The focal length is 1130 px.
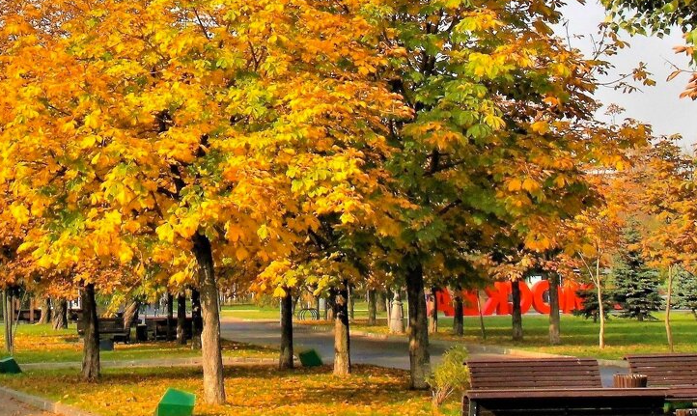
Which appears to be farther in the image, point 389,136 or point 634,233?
point 634,233

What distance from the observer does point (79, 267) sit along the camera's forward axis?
78.4 ft

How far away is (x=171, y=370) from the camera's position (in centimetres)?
2860

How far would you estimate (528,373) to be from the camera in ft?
40.0

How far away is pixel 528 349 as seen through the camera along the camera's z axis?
35.1m

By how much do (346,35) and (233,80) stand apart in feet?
6.38

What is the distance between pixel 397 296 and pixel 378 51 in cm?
3114

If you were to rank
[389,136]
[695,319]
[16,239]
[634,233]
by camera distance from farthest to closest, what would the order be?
[695,319]
[634,233]
[16,239]
[389,136]

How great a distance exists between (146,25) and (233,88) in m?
1.73

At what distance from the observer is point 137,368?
1171 inches

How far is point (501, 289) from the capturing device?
2833 inches

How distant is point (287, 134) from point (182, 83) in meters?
2.06

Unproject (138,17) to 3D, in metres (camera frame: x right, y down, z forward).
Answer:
(-3.34, -3.03, 17.69)

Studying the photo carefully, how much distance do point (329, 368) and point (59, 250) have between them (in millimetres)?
13207

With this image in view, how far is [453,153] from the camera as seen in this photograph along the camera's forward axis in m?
19.0

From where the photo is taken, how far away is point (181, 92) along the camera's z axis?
16.5m

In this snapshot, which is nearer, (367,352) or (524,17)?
(524,17)

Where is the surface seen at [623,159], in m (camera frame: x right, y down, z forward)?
(4.53, -0.81, 18.99)

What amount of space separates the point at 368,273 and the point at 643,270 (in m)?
40.9

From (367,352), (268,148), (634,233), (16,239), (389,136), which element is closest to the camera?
(268,148)

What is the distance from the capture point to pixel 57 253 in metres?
16.7

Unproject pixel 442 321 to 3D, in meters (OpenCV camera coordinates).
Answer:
(5.53, 6.71, 67.55)

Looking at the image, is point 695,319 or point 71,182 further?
point 695,319
